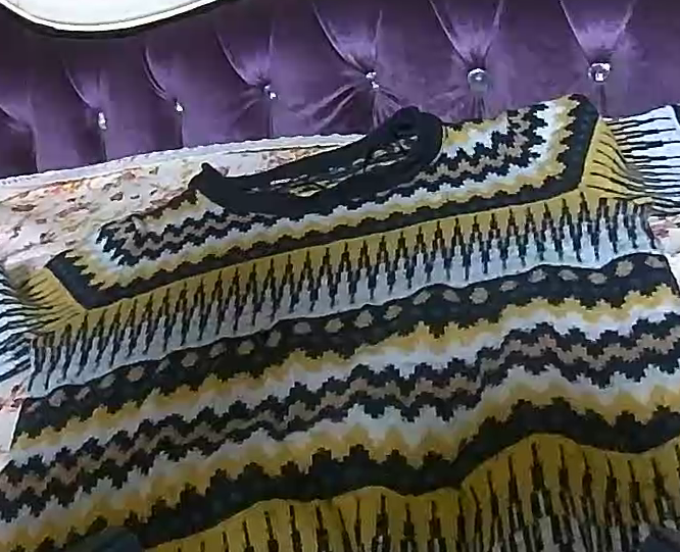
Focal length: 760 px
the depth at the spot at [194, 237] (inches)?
roughly 21.4 in
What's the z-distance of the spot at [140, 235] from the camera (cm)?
roughly 55.6 cm
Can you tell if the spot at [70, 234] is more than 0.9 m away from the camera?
no
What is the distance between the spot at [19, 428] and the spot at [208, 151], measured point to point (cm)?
roughly 32.5 cm
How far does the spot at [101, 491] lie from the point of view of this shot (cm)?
roughly 34.3 cm
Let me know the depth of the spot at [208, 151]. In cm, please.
roughly 65.5 cm
